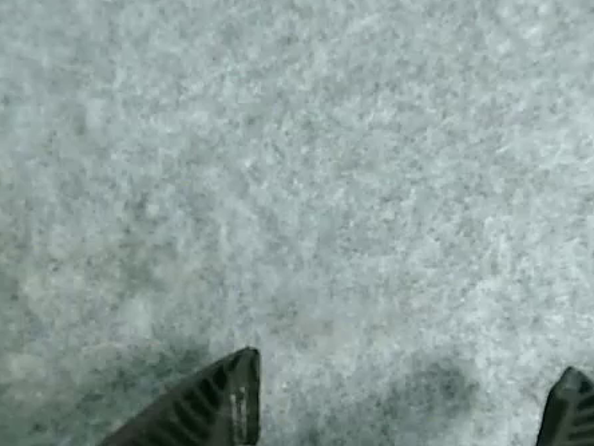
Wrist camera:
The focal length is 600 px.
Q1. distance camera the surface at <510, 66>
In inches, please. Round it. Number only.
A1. 6

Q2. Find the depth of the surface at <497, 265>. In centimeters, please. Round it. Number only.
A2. 14

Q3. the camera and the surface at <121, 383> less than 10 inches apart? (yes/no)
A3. Yes.

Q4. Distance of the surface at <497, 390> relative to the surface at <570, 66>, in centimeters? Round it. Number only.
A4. 8

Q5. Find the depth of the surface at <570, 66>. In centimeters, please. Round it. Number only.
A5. 15

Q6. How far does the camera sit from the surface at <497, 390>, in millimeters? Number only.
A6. 132

